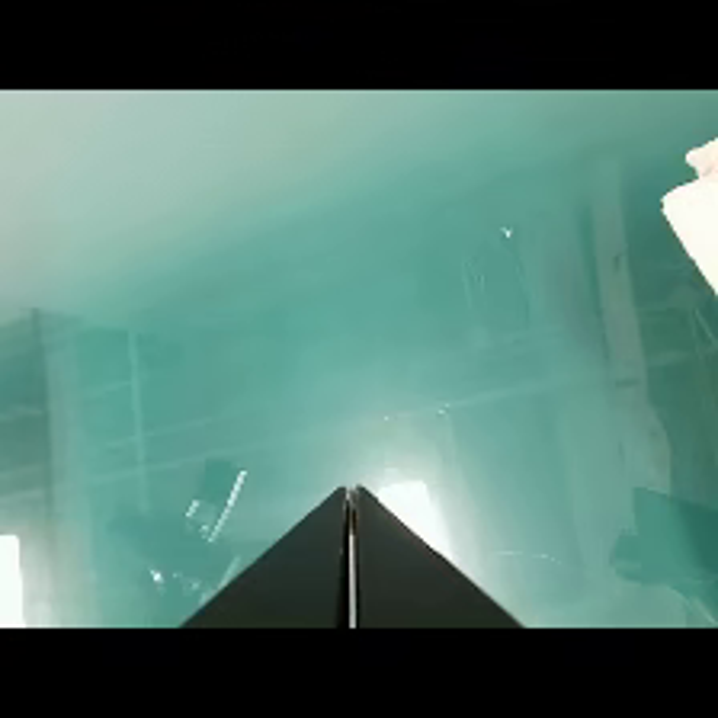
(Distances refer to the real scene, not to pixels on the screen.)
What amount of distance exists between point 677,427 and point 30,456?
427 mm

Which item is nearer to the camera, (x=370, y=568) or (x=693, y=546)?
(x=370, y=568)

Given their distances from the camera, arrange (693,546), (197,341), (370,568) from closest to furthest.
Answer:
1. (370,568)
2. (693,546)
3. (197,341)

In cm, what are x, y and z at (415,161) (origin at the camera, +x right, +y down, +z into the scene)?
(5.9, -13.5, 41.9)

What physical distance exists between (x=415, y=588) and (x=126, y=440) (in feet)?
1.34

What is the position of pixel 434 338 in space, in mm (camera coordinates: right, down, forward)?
(67, -33, 403)

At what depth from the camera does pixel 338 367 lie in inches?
16.89

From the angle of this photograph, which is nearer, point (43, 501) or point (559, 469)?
point (559, 469)

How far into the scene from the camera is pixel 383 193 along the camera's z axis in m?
0.43

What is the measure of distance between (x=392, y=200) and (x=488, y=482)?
17.0 centimetres

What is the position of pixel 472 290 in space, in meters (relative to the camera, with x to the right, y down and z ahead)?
(0.087, -0.059, 0.396)

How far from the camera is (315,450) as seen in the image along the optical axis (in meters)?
0.43

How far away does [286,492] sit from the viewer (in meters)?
0.43

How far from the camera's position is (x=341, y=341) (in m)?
0.43

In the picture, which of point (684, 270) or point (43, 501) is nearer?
point (684, 270)

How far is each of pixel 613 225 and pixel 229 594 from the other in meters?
0.32

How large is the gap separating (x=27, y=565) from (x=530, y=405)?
37.1 cm

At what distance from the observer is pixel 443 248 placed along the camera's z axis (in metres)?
0.41

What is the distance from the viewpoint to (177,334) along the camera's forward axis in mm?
488

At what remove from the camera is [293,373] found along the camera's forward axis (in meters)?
0.44

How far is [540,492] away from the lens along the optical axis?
0.37m

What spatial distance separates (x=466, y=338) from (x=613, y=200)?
9.9cm

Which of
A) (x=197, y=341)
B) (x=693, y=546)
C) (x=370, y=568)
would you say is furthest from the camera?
(x=197, y=341)
